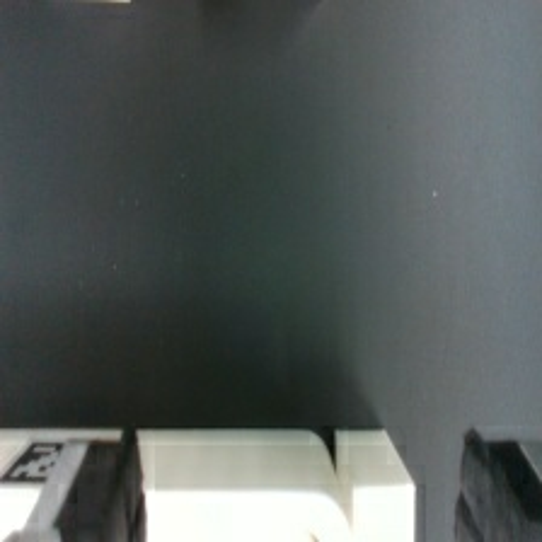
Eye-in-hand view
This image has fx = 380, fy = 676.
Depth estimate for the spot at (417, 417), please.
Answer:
It's roughly 0.154 meters from the lens.
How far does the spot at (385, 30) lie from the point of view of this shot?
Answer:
About 0.148 meters from the camera.
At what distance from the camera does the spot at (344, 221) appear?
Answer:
0.150 meters.
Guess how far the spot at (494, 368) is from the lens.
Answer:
It's 0.155 meters away.
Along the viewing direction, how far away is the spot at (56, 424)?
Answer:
It's 0.150 meters away.
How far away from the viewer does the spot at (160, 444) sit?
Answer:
The depth is 0.146 meters.
